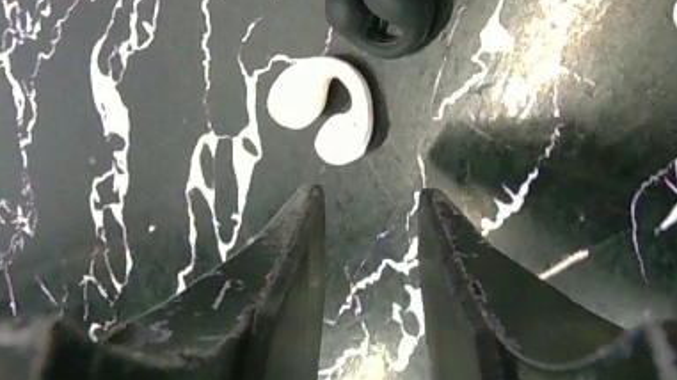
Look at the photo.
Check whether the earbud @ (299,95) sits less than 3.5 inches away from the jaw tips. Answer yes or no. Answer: yes
